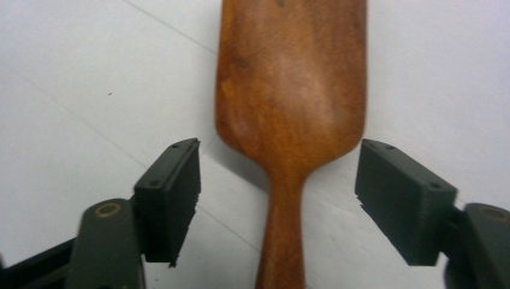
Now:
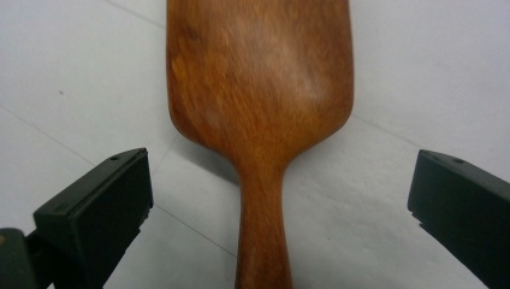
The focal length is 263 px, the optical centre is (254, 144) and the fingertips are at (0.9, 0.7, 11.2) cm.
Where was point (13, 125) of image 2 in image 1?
[65, 119]
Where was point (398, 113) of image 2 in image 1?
[397, 142]
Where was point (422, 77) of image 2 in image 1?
[418, 114]
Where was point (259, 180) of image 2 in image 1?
[287, 185]
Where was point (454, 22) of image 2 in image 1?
[445, 70]
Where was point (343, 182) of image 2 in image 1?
[348, 194]
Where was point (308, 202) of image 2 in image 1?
[318, 208]
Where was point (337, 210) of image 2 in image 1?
[341, 216]
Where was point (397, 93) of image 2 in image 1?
[397, 125]
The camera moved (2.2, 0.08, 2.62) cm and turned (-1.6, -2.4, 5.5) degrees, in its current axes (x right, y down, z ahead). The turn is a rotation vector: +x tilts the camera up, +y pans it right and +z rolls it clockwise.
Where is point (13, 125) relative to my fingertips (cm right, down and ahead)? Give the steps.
Same point in image 1: (65, 119)
Lens distortion: small
Corrected for the turn = (65, 119) rotated by (1.6, 2.4, -5.5) degrees = (79, 130)
Parallax in x = 79 - 13 = 66 px
Pixels from centre = 79 - 254 = -175 px
Depth = (focal length × move right - pixels from centre × move ahead) / parallax = (263 × 2.2 - (-175) × 2.62) / 66 = (578.6 - (-458.5)) / 66 = 1037.1 / 66 = 15.7 cm
Right of the camera = (x - centre x) × depth / focal length = (13 - 254) × 15.7 / 263 = -14.4 cm
Down from the camera = (y - centre y) × depth / focal length = (125 - 144) × 15.7 / 263 = -1.1 cm
From the fingertips = (right, down, depth) - fingertips = (-14.4, -1.1, 15.7) - (0.9, 0.7, 11.2) = (-15.3, -1.8, 4.5) cm
If I closed now, would that point be between the fingertips? no
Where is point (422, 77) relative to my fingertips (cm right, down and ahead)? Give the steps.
Same point in image 1: (418, 114)
Lens distortion: small
Corrected for the turn = (418, 114) rotated by (1.6, 2.4, -5.5) degrees = (430, 89)
Parallax in y = 89 - 77 = 12 px
Pixels from centre = 89 - 144 = -55 px
Depth = (focal length × move down - pixels from centre × move ahead) / parallax = (263 × 0.08 - (-55) × 2.62) / 12 = (21.04 - (-144.1)) / 12 = 165.14 / 12 = 13.8 cm
Right of the camera = (x - centre x) × depth / focal length = (422 - 254) × 13.8 / 263 = 8.8 cm
Down from the camera = (y - centre y) × depth / focal length = (77 - 144) × 13.8 / 263 = -3.5 cm
From the fingertips = (right, down, depth) - fingertips = (8.8, -3.5, 13.8) - (0.9, 0.7, 11.2) = (7.9, -4.2, 2.6) cm
If I closed now, would that point be between the fingertips? no
